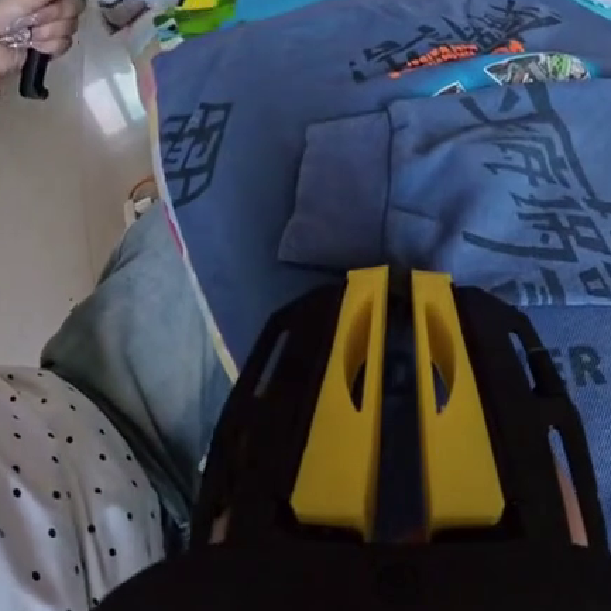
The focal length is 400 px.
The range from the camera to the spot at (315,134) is 11.0 in.
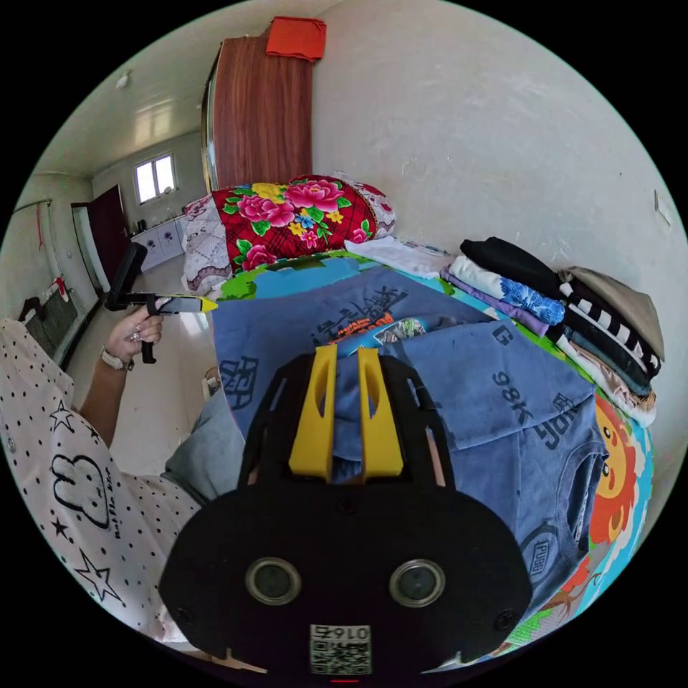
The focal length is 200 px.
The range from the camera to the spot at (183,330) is 57.6 in.
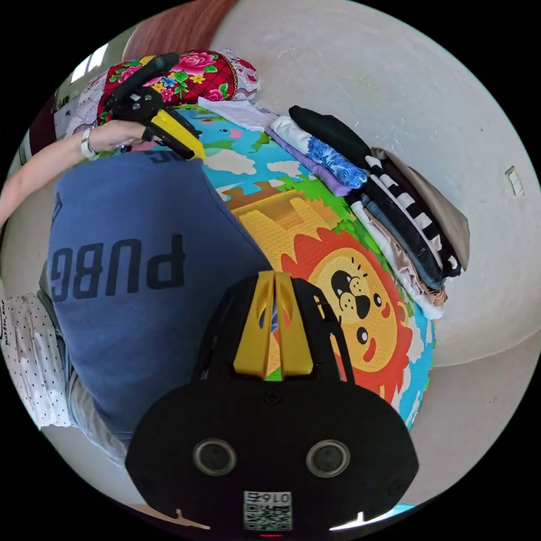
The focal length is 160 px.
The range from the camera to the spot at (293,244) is 11.9 in.
